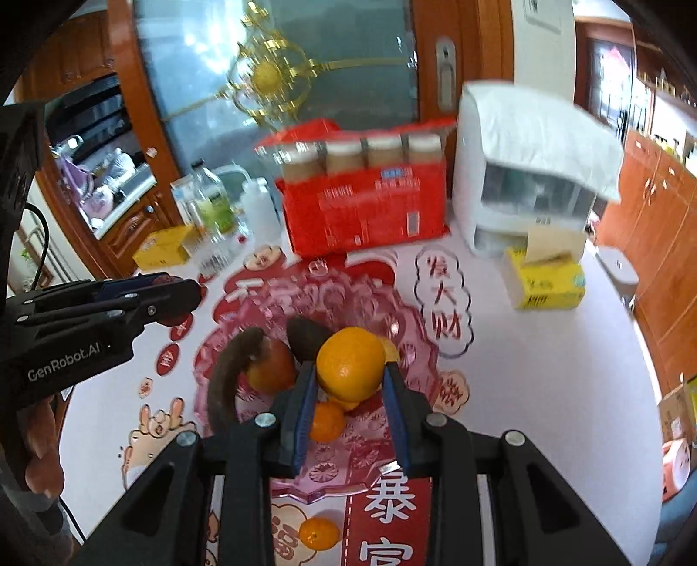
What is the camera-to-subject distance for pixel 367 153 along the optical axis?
0.367 m

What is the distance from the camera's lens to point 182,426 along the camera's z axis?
29.1cm

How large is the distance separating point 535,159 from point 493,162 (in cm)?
6.7

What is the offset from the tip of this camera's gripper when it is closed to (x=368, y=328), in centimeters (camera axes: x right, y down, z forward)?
(2.3, 0.0, 21.0)

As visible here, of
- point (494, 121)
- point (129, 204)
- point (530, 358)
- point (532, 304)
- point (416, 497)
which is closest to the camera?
point (416, 497)

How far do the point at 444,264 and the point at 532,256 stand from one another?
0.154 meters

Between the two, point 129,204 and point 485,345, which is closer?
point 485,345

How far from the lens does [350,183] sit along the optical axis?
378mm

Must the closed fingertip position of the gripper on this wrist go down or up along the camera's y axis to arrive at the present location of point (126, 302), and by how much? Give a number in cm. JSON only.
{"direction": "up", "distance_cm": 3.5}

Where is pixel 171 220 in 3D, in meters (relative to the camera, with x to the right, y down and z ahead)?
(-1.182, -0.527, 1.427)

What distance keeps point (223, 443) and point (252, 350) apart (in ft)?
0.685

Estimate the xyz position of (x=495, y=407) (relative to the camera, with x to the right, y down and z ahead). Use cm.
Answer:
(17.8, 13.2, 27.1)

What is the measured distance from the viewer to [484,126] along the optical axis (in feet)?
0.817

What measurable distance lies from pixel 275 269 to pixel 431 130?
368 mm

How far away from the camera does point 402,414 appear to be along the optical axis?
0.084 meters

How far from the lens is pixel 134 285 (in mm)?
125

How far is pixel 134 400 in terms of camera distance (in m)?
0.317

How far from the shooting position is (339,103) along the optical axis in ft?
1.408

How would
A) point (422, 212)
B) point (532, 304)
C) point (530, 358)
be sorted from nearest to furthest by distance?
point (530, 358)
point (532, 304)
point (422, 212)

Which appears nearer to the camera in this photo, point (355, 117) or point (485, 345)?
point (485, 345)

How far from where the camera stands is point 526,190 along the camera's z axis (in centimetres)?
32.0

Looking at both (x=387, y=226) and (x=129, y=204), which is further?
(x=129, y=204)

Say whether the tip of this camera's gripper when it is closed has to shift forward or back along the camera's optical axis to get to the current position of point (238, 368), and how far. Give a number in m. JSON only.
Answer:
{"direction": "forward", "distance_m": 0.130}

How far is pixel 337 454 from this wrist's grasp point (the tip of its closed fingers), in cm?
16.4

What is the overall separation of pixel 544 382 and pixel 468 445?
1.048 ft

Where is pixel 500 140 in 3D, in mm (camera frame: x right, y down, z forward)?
(190, -200, 252)

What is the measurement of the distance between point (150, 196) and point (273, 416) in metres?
1.775
